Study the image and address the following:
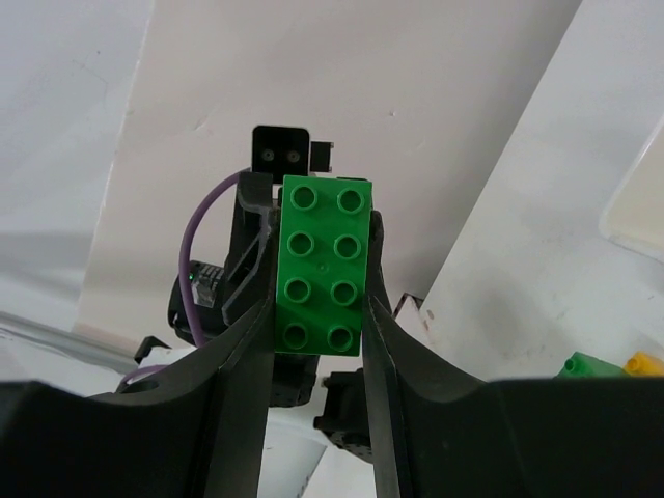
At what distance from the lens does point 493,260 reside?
0.52 metres

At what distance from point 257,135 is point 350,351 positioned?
198mm

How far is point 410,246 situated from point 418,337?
16.8 cm

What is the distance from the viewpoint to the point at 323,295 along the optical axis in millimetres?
143

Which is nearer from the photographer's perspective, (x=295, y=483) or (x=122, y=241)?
(x=122, y=241)

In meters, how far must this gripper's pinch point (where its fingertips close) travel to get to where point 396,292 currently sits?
0.62

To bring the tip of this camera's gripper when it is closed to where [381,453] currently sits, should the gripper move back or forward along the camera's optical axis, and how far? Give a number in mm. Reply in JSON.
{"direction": "back", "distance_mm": 59}

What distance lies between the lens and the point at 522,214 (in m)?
0.50

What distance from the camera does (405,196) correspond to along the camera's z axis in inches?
27.35

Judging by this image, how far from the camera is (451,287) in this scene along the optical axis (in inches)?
23.91

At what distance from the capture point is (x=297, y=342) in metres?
0.14

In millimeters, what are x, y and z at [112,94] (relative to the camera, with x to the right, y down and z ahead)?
(-356, -252, 651)

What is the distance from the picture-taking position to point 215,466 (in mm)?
72

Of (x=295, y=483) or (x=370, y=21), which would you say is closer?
(x=370, y=21)

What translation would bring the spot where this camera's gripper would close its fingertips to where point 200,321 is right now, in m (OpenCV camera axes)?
(-0.093, 0.032, 0.153)

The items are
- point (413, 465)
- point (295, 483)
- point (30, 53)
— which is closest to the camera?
point (413, 465)

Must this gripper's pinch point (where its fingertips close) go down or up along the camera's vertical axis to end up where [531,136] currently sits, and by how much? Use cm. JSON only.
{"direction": "up", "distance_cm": 17.3}

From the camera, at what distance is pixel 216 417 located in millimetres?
72

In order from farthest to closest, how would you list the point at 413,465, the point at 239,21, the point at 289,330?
the point at 239,21 > the point at 289,330 > the point at 413,465

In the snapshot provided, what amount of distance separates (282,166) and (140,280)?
52.2 cm

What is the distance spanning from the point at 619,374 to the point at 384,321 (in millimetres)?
241

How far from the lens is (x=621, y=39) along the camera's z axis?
1.421ft

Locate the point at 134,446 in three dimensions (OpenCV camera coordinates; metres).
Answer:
(-0.025, 0.024, 0.050)

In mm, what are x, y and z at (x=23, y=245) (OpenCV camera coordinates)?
(-557, -12, 727)

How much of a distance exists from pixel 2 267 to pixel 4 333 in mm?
136

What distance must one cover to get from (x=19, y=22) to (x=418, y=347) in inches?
31.54

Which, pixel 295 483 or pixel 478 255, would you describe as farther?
pixel 295 483
